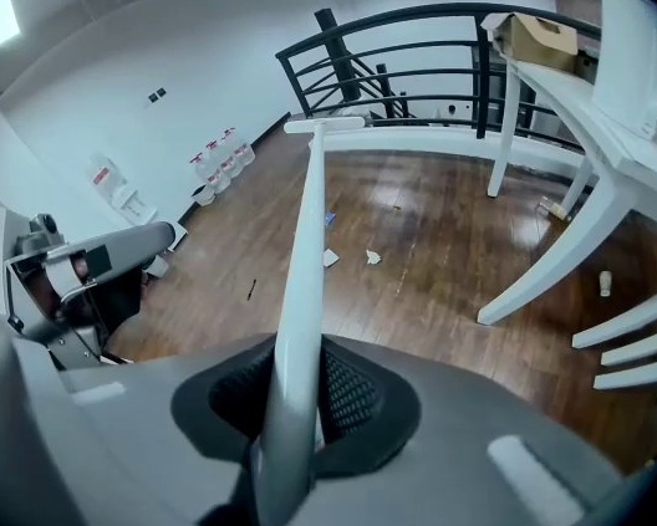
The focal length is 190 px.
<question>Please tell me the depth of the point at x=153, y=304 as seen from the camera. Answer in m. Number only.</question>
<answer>1.37</answer>
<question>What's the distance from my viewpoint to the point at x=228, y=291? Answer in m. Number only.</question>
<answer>1.17</answer>
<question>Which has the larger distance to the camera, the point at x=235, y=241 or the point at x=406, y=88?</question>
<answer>point at x=406, y=88</answer>
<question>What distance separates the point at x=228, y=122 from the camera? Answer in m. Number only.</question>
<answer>1.91</answer>
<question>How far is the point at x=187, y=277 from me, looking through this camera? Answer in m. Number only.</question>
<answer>1.38</answer>
